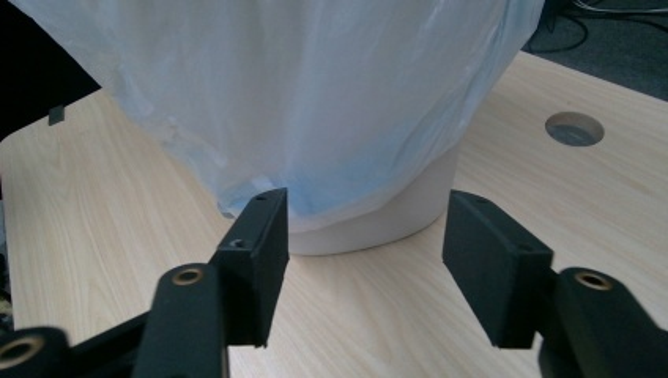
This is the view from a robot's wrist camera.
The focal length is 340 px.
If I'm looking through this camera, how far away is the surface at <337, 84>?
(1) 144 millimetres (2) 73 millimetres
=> 1
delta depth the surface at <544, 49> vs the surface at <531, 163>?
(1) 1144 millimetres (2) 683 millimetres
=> 1
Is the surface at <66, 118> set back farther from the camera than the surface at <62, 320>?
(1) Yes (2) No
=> 1
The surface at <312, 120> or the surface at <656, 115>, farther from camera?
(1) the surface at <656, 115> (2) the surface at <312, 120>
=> 1
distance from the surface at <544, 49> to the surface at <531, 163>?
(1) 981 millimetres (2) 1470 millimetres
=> 2
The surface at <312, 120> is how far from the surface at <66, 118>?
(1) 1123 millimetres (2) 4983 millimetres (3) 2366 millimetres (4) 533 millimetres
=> 4
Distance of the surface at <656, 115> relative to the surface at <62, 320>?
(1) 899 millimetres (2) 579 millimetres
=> 2
